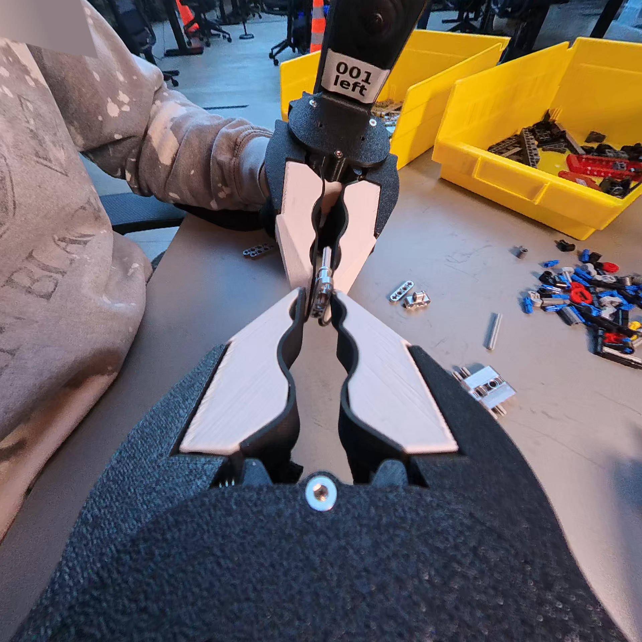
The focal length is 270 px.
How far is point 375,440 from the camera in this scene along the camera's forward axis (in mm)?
67

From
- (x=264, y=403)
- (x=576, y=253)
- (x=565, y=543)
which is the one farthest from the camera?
(x=576, y=253)

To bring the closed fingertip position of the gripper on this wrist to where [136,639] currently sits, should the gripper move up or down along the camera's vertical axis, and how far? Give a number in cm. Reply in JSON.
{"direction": "down", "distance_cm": 5.8}

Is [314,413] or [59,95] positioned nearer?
[314,413]

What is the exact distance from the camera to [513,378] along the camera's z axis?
203 millimetres

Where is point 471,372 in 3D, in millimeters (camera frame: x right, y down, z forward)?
(116, 40, 207)

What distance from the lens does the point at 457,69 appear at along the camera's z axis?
0.342 metres

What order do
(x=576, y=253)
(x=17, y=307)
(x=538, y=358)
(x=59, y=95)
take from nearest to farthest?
(x=17, y=307) → (x=538, y=358) → (x=59, y=95) → (x=576, y=253)

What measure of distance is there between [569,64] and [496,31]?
3.991 metres

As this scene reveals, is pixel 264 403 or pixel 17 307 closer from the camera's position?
pixel 264 403

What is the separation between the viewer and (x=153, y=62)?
314.4 cm

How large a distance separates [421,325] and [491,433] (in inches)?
6.95

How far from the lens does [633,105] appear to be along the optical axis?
0.374 m

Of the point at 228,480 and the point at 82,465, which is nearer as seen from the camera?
the point at 228,480

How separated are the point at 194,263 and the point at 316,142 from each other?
19.1 centimetres

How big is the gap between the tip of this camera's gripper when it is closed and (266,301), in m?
0.120

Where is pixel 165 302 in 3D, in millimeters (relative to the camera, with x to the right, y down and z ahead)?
(-153, -19, 266)

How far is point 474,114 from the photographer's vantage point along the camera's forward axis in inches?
13.54

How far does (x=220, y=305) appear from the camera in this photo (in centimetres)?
26.0

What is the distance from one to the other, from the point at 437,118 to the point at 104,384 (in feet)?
1.647

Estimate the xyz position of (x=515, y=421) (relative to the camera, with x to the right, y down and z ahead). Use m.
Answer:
(0.134, 0.069, 0.185)

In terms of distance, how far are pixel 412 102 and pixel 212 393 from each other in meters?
0.386

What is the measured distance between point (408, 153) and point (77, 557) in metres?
0.462

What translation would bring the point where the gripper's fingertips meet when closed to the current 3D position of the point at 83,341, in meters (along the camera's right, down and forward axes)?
(-0.167, 0.029, 0.037)

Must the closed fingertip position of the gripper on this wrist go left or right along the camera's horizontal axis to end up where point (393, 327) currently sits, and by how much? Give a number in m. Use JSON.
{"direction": "right", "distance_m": 0.063}

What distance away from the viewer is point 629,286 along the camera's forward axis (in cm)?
24.2

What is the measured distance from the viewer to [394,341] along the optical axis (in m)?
0.098
